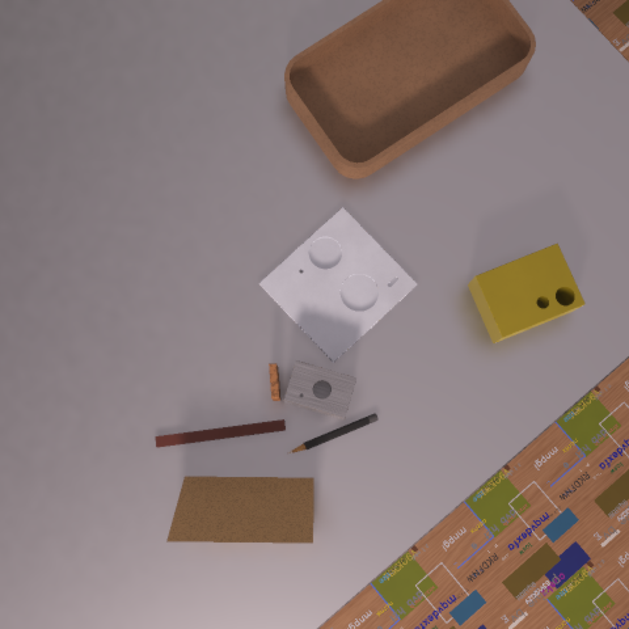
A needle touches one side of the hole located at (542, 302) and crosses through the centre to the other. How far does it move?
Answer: Approximately 1.4 cm
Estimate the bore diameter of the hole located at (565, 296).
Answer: Approximately 2.2 cm
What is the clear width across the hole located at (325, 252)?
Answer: Approximately 3.9 cm
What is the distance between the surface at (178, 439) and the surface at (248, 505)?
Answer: Approximately 11.8 cm
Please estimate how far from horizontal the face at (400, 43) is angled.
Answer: Approximately 0°
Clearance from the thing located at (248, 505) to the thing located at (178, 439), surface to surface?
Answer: Approximately 3.6 cm
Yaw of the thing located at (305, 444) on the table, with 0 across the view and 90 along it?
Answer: Approximately 22°
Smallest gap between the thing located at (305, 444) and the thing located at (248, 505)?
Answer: Approximately 2.7 cm
